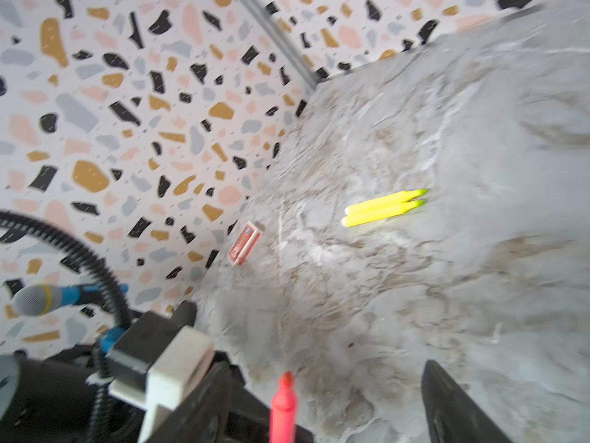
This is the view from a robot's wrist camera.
Question: Shift needed to aim at the pink pen at <284, 405>, excluding any forward motion?
Options: 2.4 cm left and 7.3 cm up | 2.4 cm left and 7.3 cm down | 2.4 cm right and 7.3 cm up | 2.4 cm right and 7.3 cm down
Answer: 2.4 cm left and 7.3 cm down

Question: Quick one: lateral offset from the jaws to the yellow pen at <376, 213>?
Options: 7.3 cm left | 7.3 cm right
Answer: 7.3 cm right

Question: how far do the fingers have to go forward to get to the yellow pen at <376, 213>
Options: 26.3 cm | 51.5 cm | 6.9 cm | 13.4 cm
Answer: 26.3 cm

